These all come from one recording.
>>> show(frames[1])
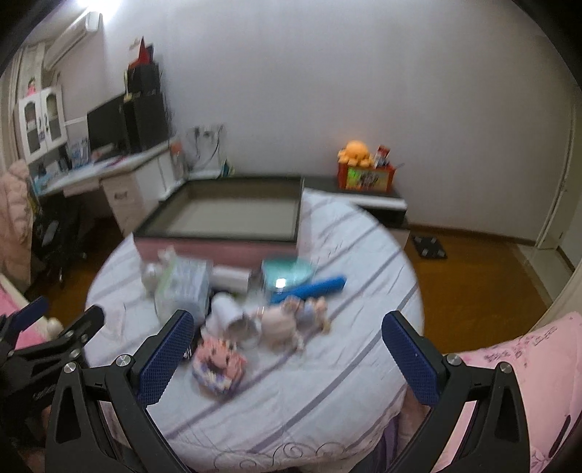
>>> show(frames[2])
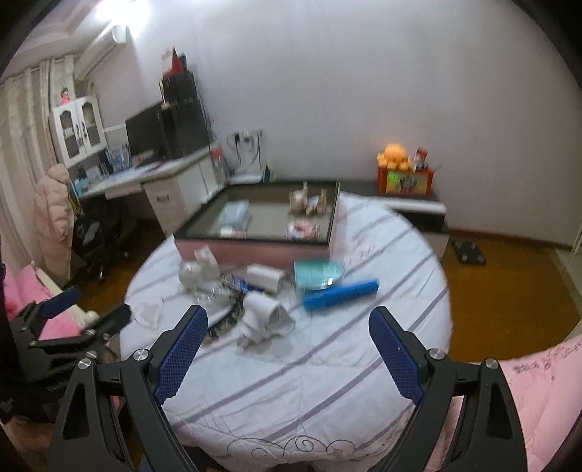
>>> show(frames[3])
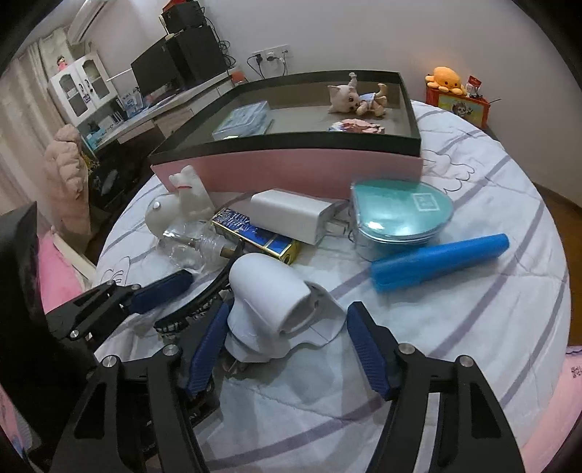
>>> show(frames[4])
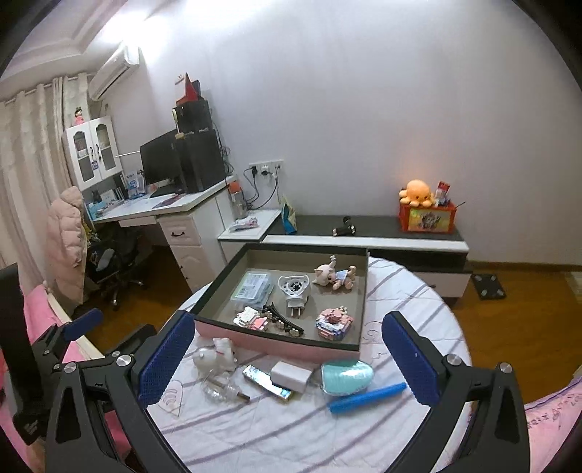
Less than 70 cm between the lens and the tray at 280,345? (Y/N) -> Y.
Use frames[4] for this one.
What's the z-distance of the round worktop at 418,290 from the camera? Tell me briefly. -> That's 37.1 cm.
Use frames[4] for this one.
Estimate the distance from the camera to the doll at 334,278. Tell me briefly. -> The camera is 41.6 cm from the doll at 334,278.
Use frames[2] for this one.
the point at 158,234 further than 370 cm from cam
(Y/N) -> N.
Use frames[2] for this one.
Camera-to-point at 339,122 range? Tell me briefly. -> That's 119.7 cm.
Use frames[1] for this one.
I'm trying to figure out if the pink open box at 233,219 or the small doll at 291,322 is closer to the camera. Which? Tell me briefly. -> The small doll is the nearer one.
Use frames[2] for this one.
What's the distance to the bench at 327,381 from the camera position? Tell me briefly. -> 20.0 cm.
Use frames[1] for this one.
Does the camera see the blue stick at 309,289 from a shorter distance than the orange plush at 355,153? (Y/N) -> Y.
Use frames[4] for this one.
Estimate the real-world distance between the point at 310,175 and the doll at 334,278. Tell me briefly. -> About 108.3 cm.
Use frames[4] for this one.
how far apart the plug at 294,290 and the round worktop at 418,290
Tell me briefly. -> My estimate is 23.9 cm.
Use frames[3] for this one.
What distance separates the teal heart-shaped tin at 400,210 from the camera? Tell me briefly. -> Depth: 11.8 cm.
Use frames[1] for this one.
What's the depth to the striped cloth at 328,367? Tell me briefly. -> I'd estimate 21.0 cm.
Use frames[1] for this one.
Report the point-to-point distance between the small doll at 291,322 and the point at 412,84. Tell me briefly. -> That's roughly 153.2 cm.
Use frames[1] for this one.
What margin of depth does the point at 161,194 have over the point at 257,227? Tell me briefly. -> Approximately 81.9 cm.
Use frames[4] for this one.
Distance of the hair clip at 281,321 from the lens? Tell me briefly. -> I'd say 36.0 cm.
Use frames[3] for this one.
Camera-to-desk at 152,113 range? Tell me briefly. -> Maybe 91.6 cm.
